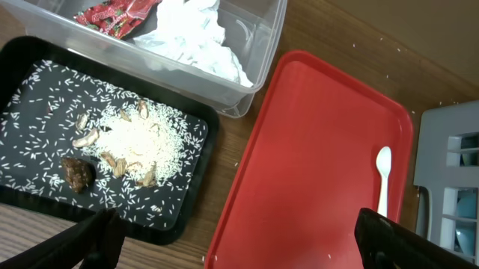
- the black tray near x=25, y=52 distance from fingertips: 37.0 cm.
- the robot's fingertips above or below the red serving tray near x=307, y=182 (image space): Below.
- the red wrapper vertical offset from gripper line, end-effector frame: 7.2 cm up.
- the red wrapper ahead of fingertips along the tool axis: 31.9 cm.
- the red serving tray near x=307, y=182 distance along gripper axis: 25.2 cm.
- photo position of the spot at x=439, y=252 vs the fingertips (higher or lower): Lower.
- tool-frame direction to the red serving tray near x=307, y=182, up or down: Down.
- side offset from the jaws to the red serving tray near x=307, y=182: 11.0 cm right.
